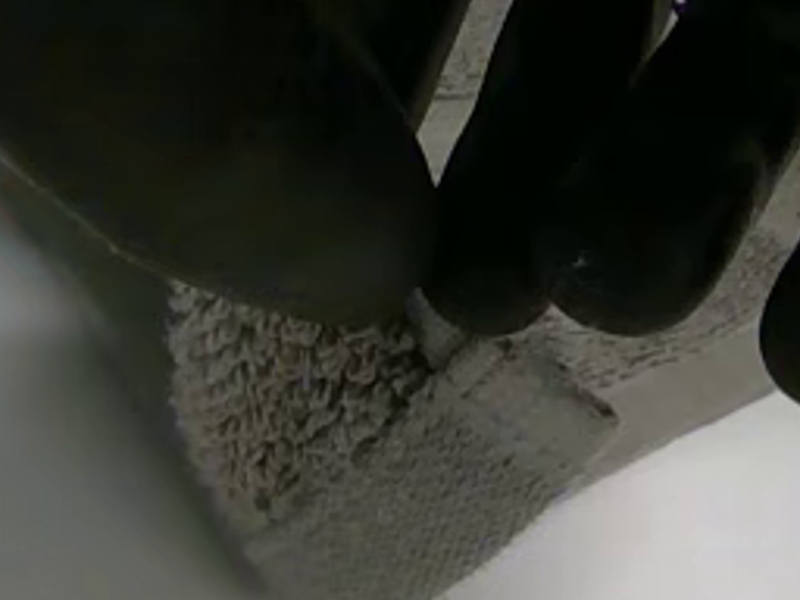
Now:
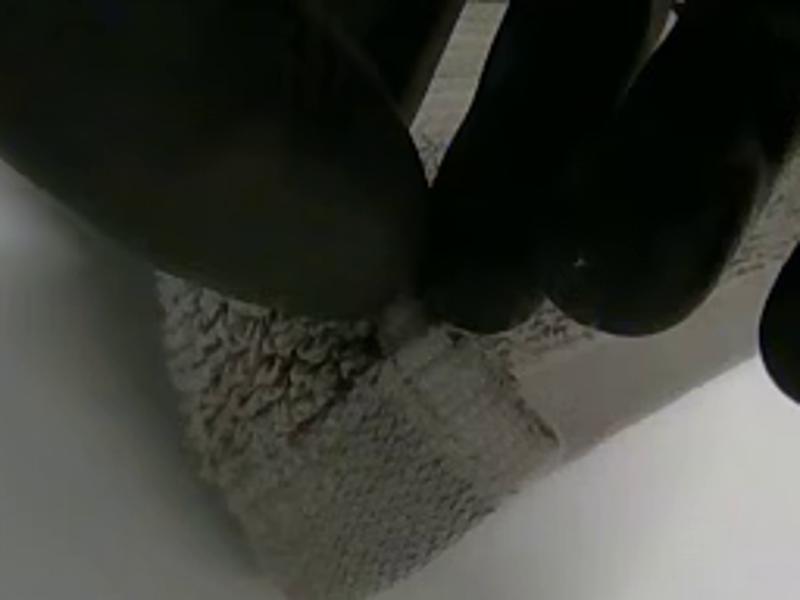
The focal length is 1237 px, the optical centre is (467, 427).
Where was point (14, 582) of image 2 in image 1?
out of view
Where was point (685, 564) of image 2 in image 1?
out of view
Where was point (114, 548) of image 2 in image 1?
out of view
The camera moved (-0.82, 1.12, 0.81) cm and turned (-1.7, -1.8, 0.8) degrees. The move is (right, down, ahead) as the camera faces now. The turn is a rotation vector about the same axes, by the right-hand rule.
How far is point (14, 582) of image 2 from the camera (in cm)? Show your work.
Match in image 1: out of view, so can't triangulate
Estimated depth ≈ 13.6 cm
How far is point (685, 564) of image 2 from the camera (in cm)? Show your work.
Match in image 1: out of view, so can't triangulate
Estimated depth ≈ 22.3 cm
